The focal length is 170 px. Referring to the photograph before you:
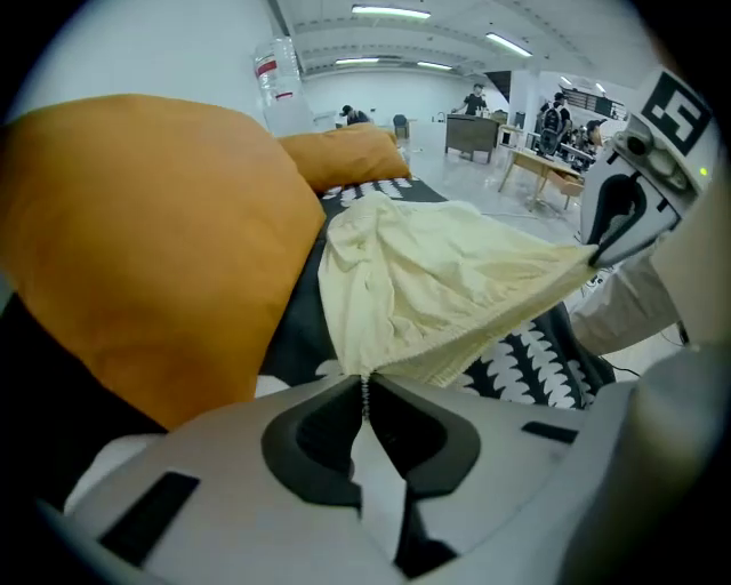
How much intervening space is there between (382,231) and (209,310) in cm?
29.9

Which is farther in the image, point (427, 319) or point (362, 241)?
point (362, 241)

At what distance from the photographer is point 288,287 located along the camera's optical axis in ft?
0.73

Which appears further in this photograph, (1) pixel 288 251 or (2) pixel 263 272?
(1) pixel 288 251

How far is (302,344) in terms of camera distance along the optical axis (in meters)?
0.23

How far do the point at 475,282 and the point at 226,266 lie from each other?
318mm

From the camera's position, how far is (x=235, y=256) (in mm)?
143

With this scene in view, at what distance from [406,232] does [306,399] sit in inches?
12.68

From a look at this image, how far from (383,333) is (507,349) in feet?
0.55

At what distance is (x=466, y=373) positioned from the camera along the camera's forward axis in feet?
0.57

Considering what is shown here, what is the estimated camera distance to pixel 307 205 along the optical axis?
317 millimetres

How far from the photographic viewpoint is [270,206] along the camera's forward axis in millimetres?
203

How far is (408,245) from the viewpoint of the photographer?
0.30 m

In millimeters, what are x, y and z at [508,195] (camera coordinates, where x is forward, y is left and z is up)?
(1432, -1605, 1046)

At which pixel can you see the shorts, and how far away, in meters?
(457, 287), 0.239 meters

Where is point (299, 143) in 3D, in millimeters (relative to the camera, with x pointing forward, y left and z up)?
(494, 232, 536)

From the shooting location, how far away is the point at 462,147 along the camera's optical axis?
2407mm

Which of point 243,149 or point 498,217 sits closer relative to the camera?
point 243,149
